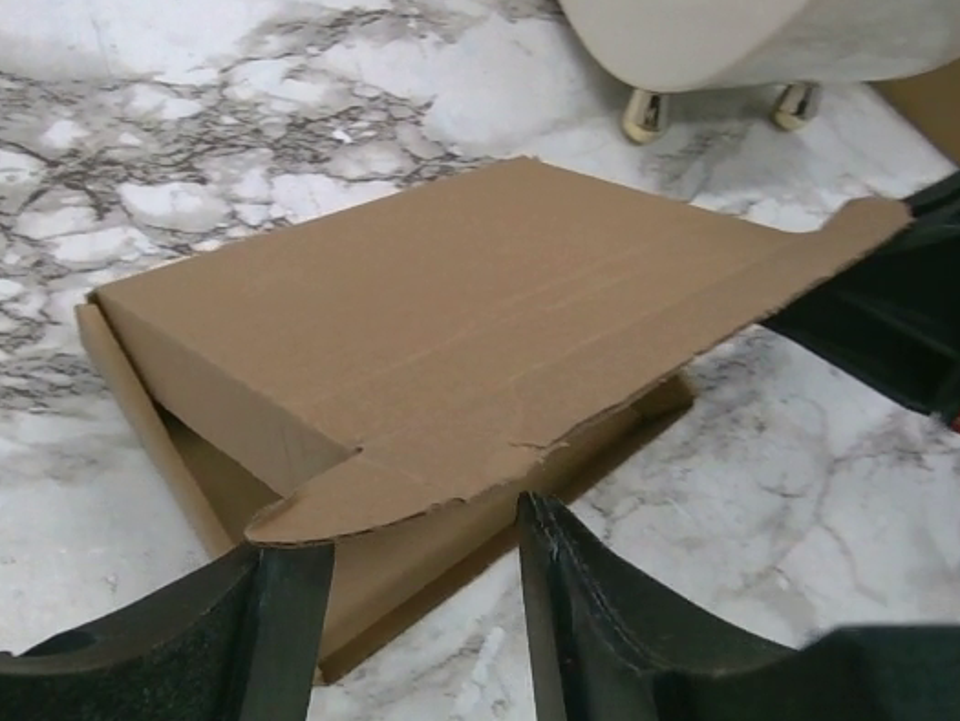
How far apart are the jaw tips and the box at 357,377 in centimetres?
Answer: 3.3 cm
